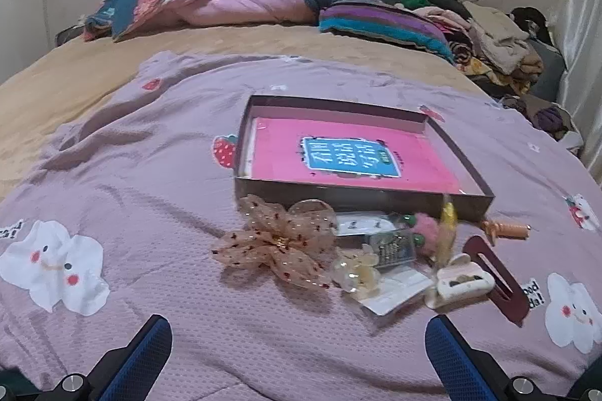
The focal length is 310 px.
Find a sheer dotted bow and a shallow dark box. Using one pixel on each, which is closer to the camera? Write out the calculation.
Sheer dotted bow: pixel (281, 245), depth ≈ 25.5 cm
Shallow dark box: pixel (359, 197), depth ≈ 30.4 cm
Depths: 25.5 < 30.4
Answer: sheer dotted bow
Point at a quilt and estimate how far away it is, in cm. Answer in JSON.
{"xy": [176, 195], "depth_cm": 31.6}
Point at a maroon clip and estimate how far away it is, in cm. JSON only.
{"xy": [501, 278], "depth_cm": 26.0}
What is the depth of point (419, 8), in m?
1.376
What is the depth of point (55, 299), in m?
0.212
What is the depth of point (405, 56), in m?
0.956
